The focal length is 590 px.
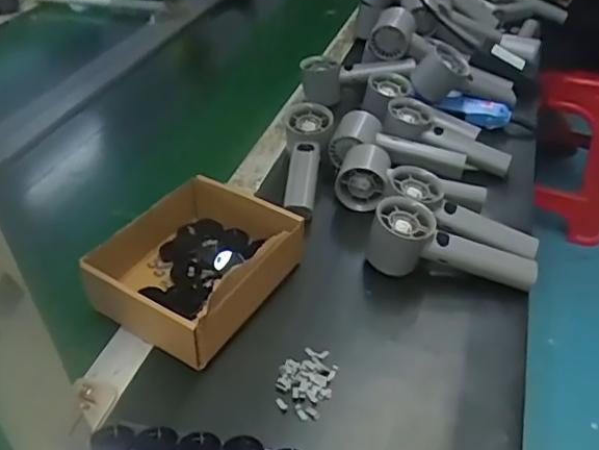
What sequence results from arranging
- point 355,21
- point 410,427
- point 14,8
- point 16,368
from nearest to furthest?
point 16,368 → point 410,427 → point 355,21 → point 14,8

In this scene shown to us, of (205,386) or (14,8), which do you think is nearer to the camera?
(205,386)

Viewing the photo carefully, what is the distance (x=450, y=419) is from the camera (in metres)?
0.46

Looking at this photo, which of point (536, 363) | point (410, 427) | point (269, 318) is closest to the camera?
point (410, 427)

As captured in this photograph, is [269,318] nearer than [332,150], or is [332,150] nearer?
[269,318]

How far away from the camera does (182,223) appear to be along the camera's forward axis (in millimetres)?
626

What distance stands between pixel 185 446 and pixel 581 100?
1.53 m

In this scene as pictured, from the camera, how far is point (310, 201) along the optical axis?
2.094 feet

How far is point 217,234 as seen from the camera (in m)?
0.61

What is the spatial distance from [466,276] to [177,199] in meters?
0.30

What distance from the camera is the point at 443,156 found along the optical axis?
0.69m

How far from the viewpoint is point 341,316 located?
0.54 metres

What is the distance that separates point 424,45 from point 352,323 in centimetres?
46.9

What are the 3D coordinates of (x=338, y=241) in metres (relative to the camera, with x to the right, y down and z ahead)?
(0.041, 0.017, 0.627)

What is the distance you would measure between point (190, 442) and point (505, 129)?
1.909 ft

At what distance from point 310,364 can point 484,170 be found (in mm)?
348

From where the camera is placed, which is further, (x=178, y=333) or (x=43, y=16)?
(x=43, y=16)

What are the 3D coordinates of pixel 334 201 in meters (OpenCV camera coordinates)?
(0.039, -0.026, 0.656)

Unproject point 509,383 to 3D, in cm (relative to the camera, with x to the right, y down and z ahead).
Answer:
(17.2, 13.0, 48.9)

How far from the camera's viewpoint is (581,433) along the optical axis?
1.67 m

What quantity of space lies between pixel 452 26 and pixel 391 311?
1.764ft

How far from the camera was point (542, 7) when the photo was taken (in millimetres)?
1114

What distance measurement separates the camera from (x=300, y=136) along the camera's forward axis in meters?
0.69
